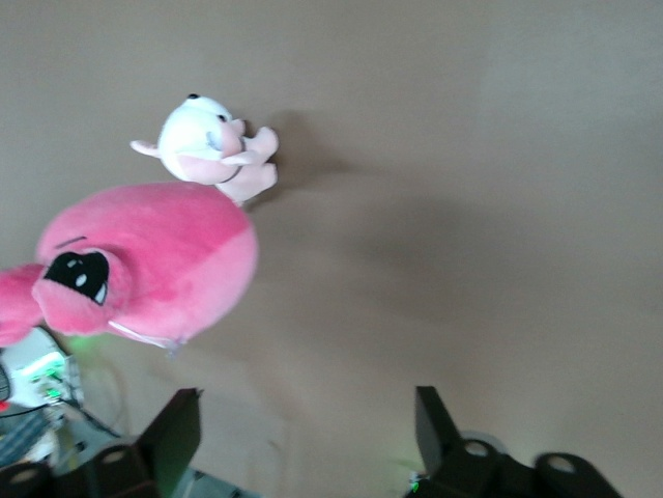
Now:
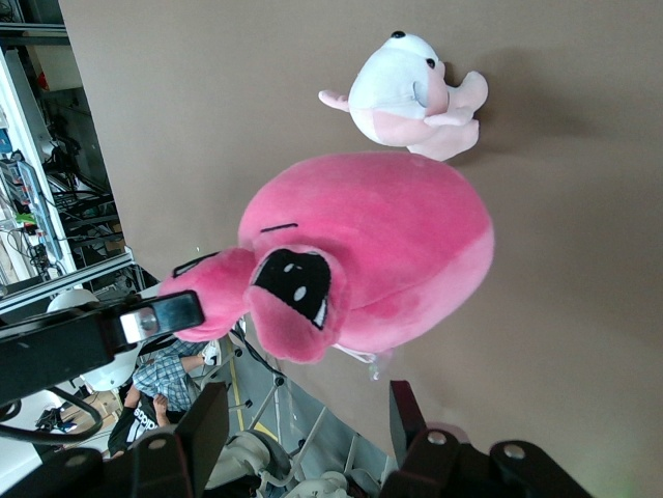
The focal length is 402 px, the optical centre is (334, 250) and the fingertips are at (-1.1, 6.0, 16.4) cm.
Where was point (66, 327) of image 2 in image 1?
out of view
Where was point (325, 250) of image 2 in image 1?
[105, 249]
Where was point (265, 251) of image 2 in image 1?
[54, 257]
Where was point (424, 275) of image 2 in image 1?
[192, 264]
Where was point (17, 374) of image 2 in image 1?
out of view
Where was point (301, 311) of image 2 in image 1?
[81, 292]
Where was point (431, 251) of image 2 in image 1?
[196, 246]
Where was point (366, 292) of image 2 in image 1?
[145, 280]
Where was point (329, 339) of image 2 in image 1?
[110, 314]
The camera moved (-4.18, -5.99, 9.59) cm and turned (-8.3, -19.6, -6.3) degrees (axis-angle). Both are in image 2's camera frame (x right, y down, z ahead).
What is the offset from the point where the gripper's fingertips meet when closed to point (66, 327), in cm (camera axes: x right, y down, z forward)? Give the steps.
In image 1: out of view, so can't triangulate
Depth: about 21.0 cm
Right of the camera = (x - centre x) * depth / focal length = (66 - 334) * 21.0 / 402 = -14.0 cm
Down from the camera = (y - centre y) * depth / focal length = (327 - 250) * 21.0 / 402 = 4.0 cm
Offset = (right, down, depth) - fingertips = (-14.0, 4.0, 21.0) - (-1.1, 6.0, 16.4) = (-12.9, -2.0, 4.6) cm
Is that point where the fingertips would close? no
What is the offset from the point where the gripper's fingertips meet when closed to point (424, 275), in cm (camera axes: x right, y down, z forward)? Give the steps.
In image 1: (192, 264)
Lens distortion: small
With the camera's turn undone = (192, 264) rotated by (8.3, 19.6, 6.3) degrees = (337, 198)
Shift in x = 337 - 424 = -87 px
Pixels from centre = 337 - 334 = 3 px
Depth = (focal length * move right - pixels from centre * move ahead) / shift = (402 * (-4.18) - 3 * 9.59) / (-87) = (-1680.36 - 28.77) / (-87) = -1709.13 / (-87) = 19.6 cm
Right of the camera = (x - centre x) * depth / focal length = (424 - 334) * 19.6 / 402 = 4.4 cm
Down from the camera = (y - centre y) * depth / focal length = (275 - 250) * 19.6 / 402 = 1.2 cm
Offset = (right, down, depth) - fingertips = (4.4, 1.2, 19.6) - (-1.1, 6.0, 16.4) = (5.5, -4.8, 3.2) cm
Is that point where the fingertips would close? no
